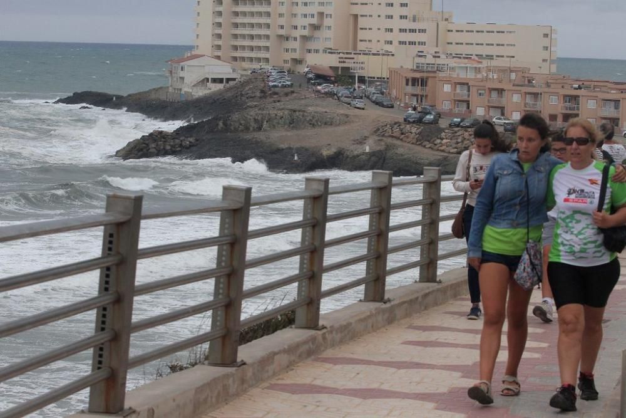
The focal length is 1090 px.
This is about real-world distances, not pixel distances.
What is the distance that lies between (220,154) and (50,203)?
117 feet

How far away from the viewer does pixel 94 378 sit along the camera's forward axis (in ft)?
15.7

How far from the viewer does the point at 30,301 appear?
18.2 metres

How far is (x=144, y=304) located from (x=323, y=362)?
31.4 feet

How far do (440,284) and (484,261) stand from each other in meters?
4.01

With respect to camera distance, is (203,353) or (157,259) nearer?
(203,353)

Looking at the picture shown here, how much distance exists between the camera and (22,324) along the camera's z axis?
4156 mm

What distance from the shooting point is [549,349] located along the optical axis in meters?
7.61

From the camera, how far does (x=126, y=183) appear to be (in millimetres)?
53969

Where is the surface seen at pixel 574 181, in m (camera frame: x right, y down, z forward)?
(1.33, -0.14, 5.53)

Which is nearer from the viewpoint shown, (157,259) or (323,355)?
(323,355)

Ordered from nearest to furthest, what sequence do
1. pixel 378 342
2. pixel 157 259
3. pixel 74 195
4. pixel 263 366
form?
pixel 263 366 < pixel 378 342 < pixel 157 259 < pixel 74 195

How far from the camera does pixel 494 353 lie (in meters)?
5.81

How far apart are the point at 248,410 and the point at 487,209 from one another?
1671 mm

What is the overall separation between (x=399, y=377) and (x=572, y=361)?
1.39 meters

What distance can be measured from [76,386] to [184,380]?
1.10m

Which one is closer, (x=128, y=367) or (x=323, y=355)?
(x=128, y=367)

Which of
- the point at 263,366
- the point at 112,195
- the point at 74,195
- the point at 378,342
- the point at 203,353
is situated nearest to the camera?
the point at 112,195

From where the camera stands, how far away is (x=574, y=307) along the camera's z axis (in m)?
5.54

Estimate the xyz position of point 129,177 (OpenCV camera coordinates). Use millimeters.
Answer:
(-10357, -1800, 61406)

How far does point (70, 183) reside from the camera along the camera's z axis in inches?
1901

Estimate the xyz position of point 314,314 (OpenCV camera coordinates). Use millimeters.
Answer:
(11, 711, 7316)

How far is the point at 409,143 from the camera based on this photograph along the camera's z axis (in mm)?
78812
